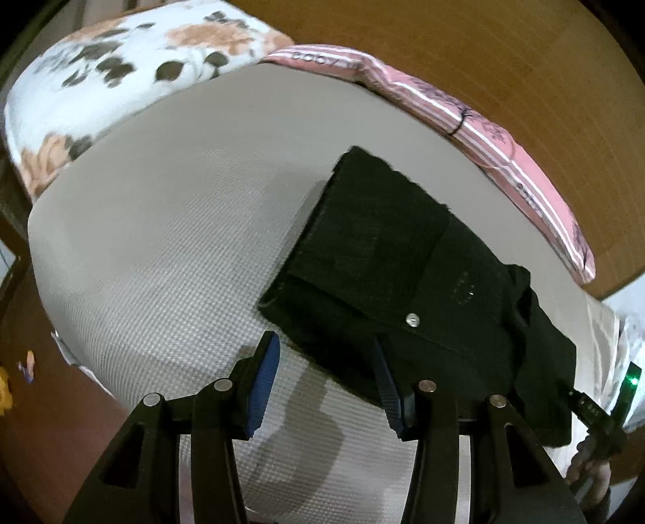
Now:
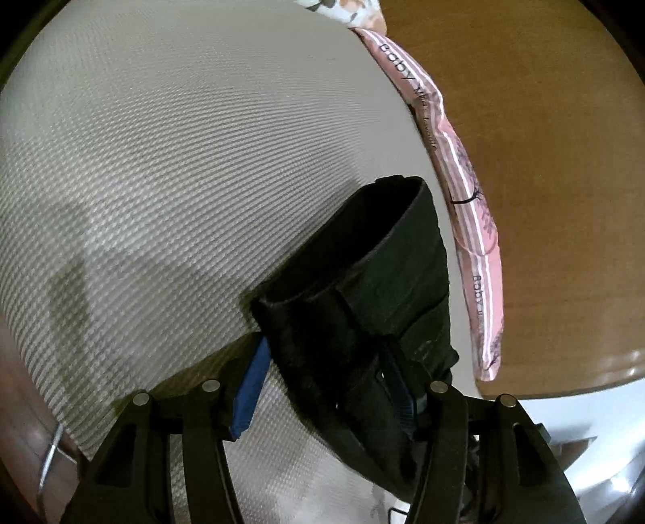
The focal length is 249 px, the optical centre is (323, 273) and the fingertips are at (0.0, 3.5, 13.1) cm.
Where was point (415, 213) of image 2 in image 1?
[347, 179]
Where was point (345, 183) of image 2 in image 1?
[311, 189]
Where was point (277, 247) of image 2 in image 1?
[268, 266]
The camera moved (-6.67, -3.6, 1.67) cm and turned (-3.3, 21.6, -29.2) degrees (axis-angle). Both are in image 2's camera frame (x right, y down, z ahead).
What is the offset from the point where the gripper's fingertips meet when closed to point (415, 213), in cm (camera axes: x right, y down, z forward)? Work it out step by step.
Same point in image 1: (347, 179)
Lens distortion: small
Without the rotation = (347, 179) rotated by (3.3, -21.6, 29.2) degrees = (304, 163)
Shift in x = 304 − 415 = -111 px
Pixels from centre = 304 − 323 = -19 px
Depth = (focal length × move right − pixels from centre × move ahead) ÷ shift = (249 × (-6.67) − (-19) × 1.67) ÷ (-111) = (-1660.83 − (-31.73)) ÷ (-111) = -1629.1 ÷ (-111) = 14.7 cm
Right of the camera ≈ 5.8 cm
Down from the camera ≈ -3.8 cm
From the fingertips = (right, down, depth) − fingertips = (5.8, -3.8, 14.7) − (0.0, 3.5, 13.1) = (5.8, -7.3, 1.6) cm
Would the fingertips close on that exact spot? no
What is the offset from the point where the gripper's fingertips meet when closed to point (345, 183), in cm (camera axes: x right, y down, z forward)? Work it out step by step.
Same point in image 1: (311, 189)
Lens distortion: small
Without the rotation = (311, 189) rotated by (3.3, -21.6, 29.2) degrees = (266, 148)
Shift in x = 266 − 345 = -79 px
Pixels from centre = 266 − 323 = -57 px
Depth = (focal length × move right − pixels from centre × move ahead) ÷ shift = (249 × (-6.67) − (-57) × 1.67) ÷ (-79) = (-1660.83 − (-95.19)) ÷ (-79) = -1565.64 ÷ (-79) = 19.8 cm
Right of the camera ≈ 1.8 cm
Down from the camera ≈ -7.5 cm
From the fingertips = (right, down, depth) − fingertips = (1.8, -7.5, 19.8) − (0.0, 3.5, 13.1) = (1.8, -11.0, 6.7) cm
Would the fingertips close on that exact spot? no
